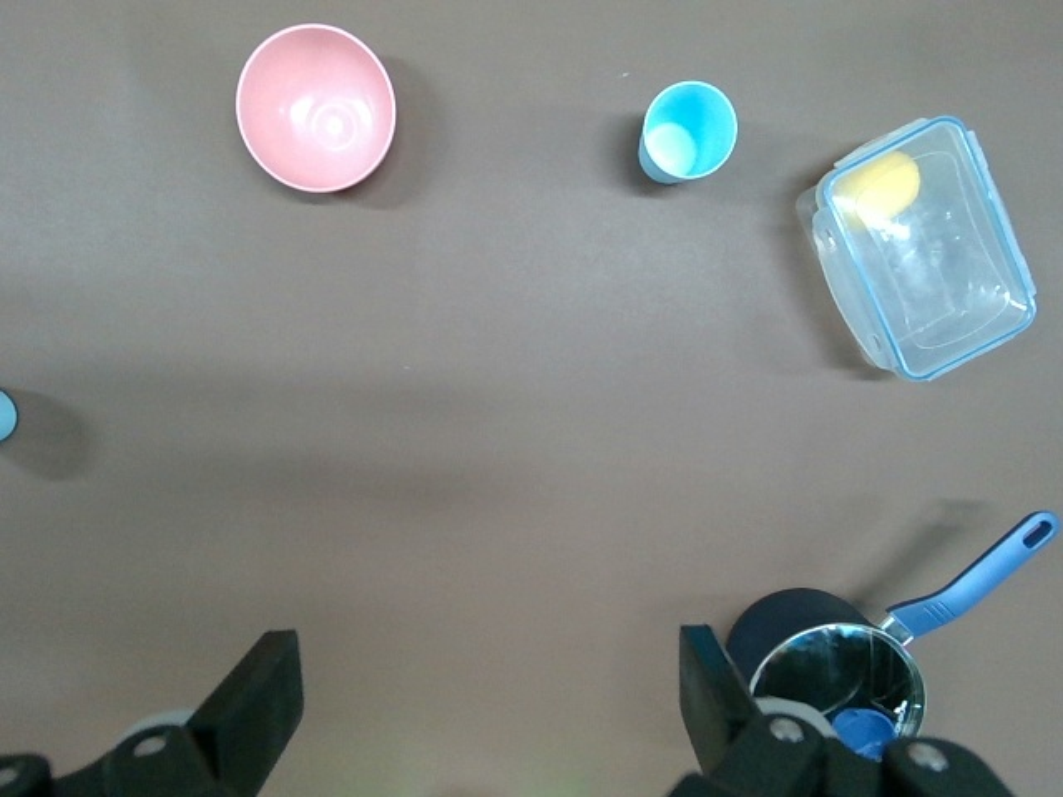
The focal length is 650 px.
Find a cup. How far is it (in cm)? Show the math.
Position in the image: (688, 140)
Edge pixels: (688, 82), (688, 180)
Size in the image = 180 - 82 = 98 px
Real size ≈ 8.3 cm
Depth = focal length * real size / size in the image = 650 * 8.3 / 98 = 55.1 cm
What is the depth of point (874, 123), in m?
0.592
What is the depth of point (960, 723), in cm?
68.8
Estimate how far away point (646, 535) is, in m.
0.654
